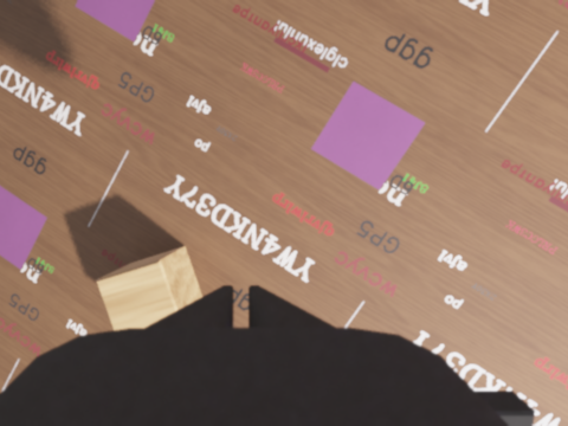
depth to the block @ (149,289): 214 mm.
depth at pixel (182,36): 243 mm.
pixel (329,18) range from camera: 236 mm.
